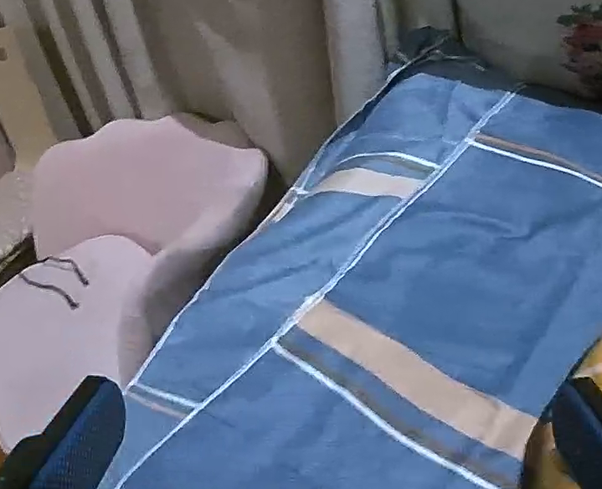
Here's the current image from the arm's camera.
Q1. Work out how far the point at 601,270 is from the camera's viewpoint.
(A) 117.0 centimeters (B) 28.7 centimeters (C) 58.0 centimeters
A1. (B) 28.7 centimeters

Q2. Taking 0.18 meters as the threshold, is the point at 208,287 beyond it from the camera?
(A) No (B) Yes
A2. (B) Yes

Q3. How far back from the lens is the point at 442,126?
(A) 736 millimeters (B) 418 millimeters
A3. (B) 418 millimeters

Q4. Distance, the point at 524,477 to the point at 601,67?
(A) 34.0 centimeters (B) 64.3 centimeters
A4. (A) 34.0 centimeters

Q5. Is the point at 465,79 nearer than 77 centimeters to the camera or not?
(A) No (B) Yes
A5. (B) Yes

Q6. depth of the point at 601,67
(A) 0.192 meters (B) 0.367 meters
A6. (B) 0.367 meters

